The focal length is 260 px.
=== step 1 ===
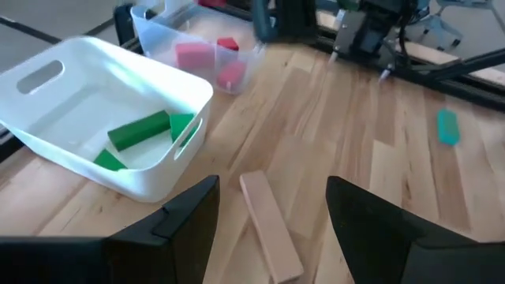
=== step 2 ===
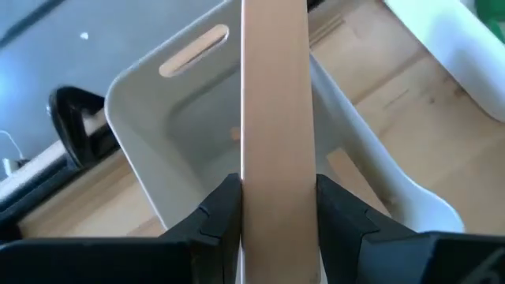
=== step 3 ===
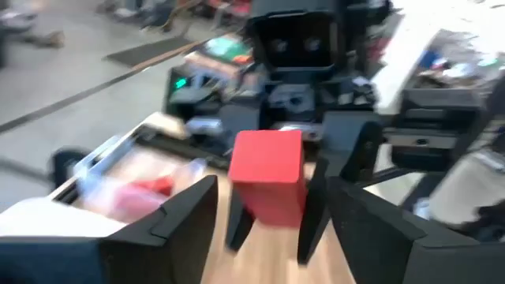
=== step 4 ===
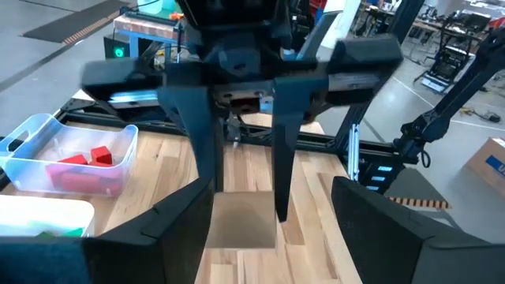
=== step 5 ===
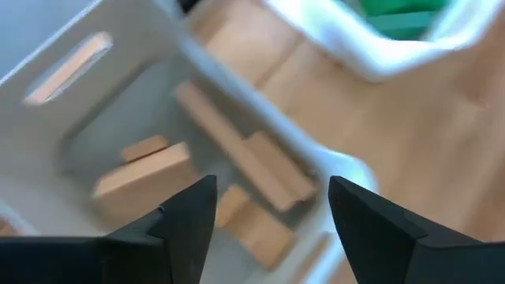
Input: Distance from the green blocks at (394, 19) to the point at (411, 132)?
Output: 10.6 cm
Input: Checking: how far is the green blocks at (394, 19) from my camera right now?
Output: 23.1 cm
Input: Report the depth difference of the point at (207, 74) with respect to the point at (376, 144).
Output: -3.3 cm
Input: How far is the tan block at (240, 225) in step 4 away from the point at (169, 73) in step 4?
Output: 9.5 cm
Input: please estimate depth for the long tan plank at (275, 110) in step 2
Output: 9.9 cm
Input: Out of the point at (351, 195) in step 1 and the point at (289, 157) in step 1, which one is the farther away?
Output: the point at (289, 157) in step 1
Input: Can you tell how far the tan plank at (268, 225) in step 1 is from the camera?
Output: 27.1 cm
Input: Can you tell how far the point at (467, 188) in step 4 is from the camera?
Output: 249.7 cm
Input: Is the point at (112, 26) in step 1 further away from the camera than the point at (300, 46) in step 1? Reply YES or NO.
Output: YES
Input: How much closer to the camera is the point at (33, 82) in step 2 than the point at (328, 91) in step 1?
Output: 17.3 cm
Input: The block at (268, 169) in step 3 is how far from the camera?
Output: 11.0 cm
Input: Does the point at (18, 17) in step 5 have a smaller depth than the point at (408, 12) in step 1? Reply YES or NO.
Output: YES
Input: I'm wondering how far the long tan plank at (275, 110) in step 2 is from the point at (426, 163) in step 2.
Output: 17.3 cm
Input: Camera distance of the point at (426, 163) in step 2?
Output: 20.7 cm
